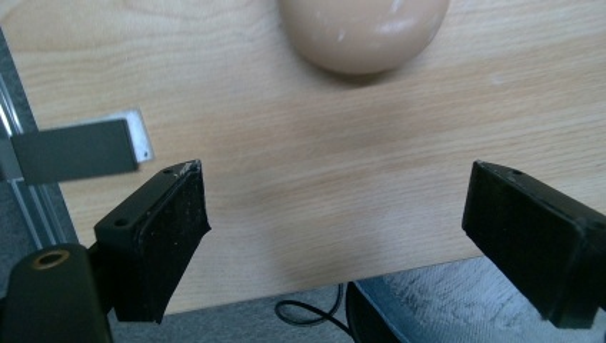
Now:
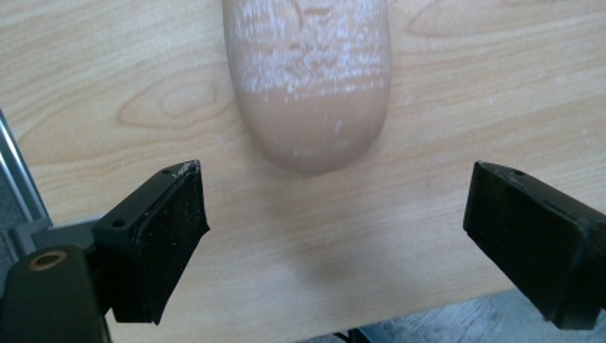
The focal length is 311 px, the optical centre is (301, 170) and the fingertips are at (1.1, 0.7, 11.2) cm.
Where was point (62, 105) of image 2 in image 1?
out of view
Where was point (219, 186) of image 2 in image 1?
[239, 93]
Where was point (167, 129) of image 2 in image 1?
[183, 19]
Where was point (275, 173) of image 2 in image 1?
[305, 83]
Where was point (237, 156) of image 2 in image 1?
[264, 58]
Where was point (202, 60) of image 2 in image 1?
out of view
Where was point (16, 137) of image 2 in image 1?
[0, 17]
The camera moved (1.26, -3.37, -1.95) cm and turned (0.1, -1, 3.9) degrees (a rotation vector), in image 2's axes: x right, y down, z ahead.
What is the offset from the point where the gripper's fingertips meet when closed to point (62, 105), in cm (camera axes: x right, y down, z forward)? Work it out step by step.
In image 1: out of view, so can't triangulate
Estimated depth ≈ 12.9 cm
Right of the camera ≈ -10.1 cm
Down from the camera ≈ -2.8 cm
Offset = (right, down, depth) − fingertips = (-10.1, -2.8, 12.9) − (1.1, 0.7, 11.2) = (-11.2, -3.5, 1.7) cm
Between the fingers? no
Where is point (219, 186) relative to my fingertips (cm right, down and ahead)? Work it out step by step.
In image 1: (239, 93)
Lens distortion: small
With the camera's turn undone = (239, 93) rotated by (-0.1, 1, -3.9) degrees = (240, 98)
Shift in y = 98 − 186 = -88 px
Pixels from centre = 98 − 170 = -72 px
Depth = (focal length × move down − pixels from centre × move ahead) / shift = (311 × (-3.37) − (-72) × (-1.95)) / (-88) = (-1048.07 − 140.4) / (-88) = -1188.47 / (-88) = 13.5 cm
Right of the camera = (x − centre x) × depth / focal length = (219 − 301) × 13.5 / 311 = -3.6 cm
Down from the camera = (y − centre y) × depth / focal length = (186 − 170) × 13.5 / 311 = 0.7 cm
Offset = (right, down, depth) − fingertips = (-3.6, 0.7, 13.5) − (1.1, 0.7, 11.2) = (-4.7, 0.0, 2.3) cm
Between the fingers? no
